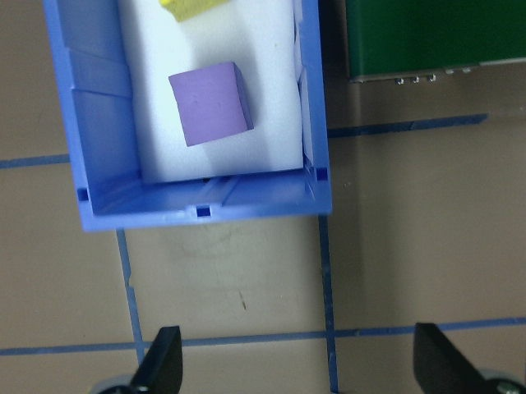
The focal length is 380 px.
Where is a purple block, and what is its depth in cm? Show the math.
Position in the image: (210, 98)
Edge pixels: (203, 68), (220, 138)
Size in pixels = √((220 - 203)² + (138 - 68)²) = 72 px
Actual size ≈ 6.3 cm
Distance from the camera = focal length · actual size / size in pixels = 380 · 6.3 / 72 = 33.2 cm
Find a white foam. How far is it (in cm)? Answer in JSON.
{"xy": [245, 32], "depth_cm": 37.4}
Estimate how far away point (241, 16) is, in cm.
37.2
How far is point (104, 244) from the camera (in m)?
0.456
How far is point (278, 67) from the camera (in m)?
0.378
